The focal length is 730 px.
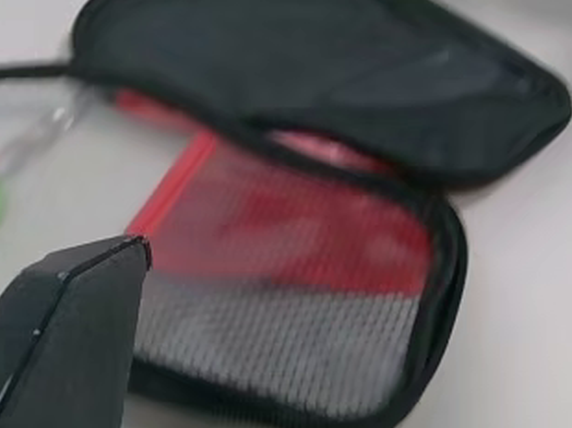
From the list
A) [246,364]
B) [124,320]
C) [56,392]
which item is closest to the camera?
[56,392]

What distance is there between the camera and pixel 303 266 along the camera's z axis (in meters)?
0.251

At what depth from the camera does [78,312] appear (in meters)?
0.078

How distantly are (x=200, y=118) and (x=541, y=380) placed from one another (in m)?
0.169

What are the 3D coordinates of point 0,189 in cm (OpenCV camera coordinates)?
(-11.6, -1.0, 30.3)

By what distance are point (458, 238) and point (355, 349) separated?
58 millimetres

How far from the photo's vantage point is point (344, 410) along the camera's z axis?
0.682ft

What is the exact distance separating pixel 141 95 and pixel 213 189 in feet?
0.227

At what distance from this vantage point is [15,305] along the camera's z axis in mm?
74

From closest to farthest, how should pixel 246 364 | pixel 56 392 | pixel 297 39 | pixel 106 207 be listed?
pixel 56 392 → pixel 246 364 → pixel 106 207 → pixel 297 39

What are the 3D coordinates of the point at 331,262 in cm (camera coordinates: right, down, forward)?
(1.5, 1.7, 25.1)

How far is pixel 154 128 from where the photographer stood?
33.0cm

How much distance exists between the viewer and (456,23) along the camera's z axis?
0.368m

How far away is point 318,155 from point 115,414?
19.9 cm

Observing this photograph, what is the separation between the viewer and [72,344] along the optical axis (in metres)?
0.076

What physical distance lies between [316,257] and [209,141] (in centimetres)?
7.7

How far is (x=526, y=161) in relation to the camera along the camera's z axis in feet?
0.955

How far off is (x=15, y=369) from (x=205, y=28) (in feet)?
1.107

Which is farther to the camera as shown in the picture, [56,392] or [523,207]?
[523,207]

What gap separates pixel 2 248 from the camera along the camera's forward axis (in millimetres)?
278

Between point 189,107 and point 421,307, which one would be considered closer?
point 421,307

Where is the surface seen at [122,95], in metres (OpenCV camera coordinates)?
(-0.075, -0.054, 0.335)

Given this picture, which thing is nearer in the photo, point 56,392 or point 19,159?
point 56,392
